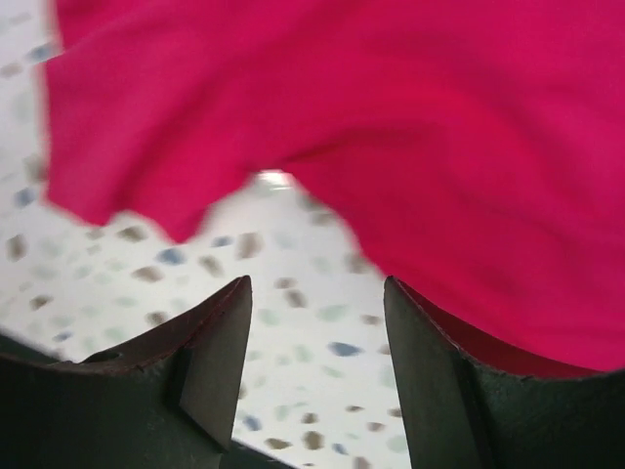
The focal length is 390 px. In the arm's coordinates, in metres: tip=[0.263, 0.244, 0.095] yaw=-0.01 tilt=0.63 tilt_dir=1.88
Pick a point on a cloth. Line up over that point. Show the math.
Cloth: pixel (454, 124)
Spot straight below the gripper: (350, 232)
Gap right in the image: about 0.053 m
Gap up in the image: about 0.062 m
Image right, in the arm's axes = (cos(yaw), sin(yaw)) = (cos(-0.01), sin(-0.01)) = (1.000, -0.010)
Image up, in the arm's axes = (-sin(yaw), cos(yaw)) = (0.010, 1.000)
Move = gap right * image right + gap up * image up = 0.053 * (1.000, -0.010) + 0.062 * (0.010, 1.000) = (0.054, 0.061) m
Goal = tip + move = (0.263, 0.244) + (0.054, 0.061) = (0.317, 0.305) m
Length of the move = sqrt(0.054^2 + 0.061^2) = 0.081 m
Lined up to begin with (within 0.02 m)? 0.081 >= 0.02, so no
